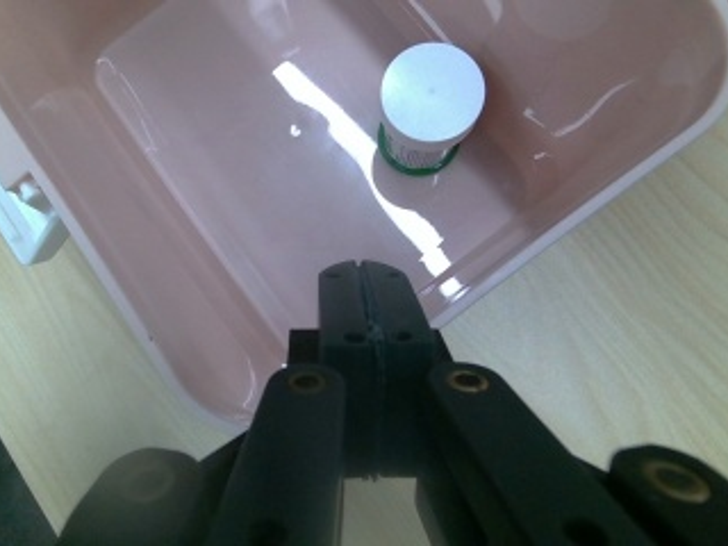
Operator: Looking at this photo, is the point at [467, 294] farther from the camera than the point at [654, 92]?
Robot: no
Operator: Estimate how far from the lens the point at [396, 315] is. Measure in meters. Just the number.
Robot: 0.093
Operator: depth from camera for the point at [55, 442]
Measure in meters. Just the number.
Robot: 0.235
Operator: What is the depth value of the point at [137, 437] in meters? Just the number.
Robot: 0.236
